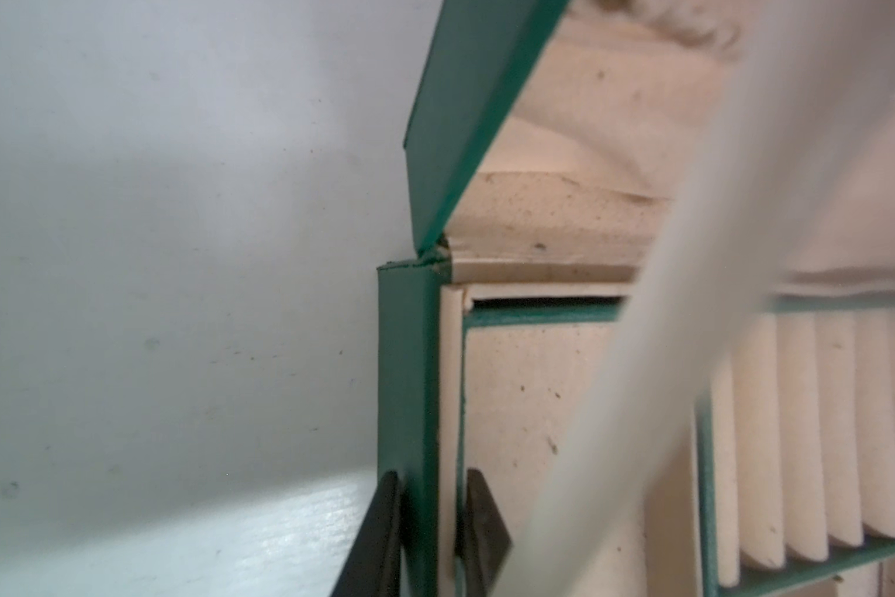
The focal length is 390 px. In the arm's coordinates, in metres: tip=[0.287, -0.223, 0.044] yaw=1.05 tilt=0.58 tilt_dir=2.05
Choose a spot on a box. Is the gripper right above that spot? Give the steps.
Box: at (821, 495)
Where the gripper would land: (398, 430)
Error right in the picture ≈ 0.131 m
Error up in the picture ≈ -0.022 m
Picture right, in the arm's axes = (cos(yaw), sin(yaw)) = (cos(1.05), sin(1.05)) = (0.498, 0.867)
Picture up, in the arm's axes = (-sin(yaw), cos(yaw)) = (-0.867, 0.498)
Move = error right × picture right + error up × picture up = 0.131 × (0.498, 0.867) + (-0.022) × (-0.867, 0.498) = (0.084, 0.103) m
Goal = tip + move = (0.287, -0.223) + (0.084, 0.103) = (0.371, -0.120) m
Distance to move = √(0.084² + 0.103²) = 0.133 m
Lined up (within 0.02 m)? 0.133 ≥ 0.02, so no
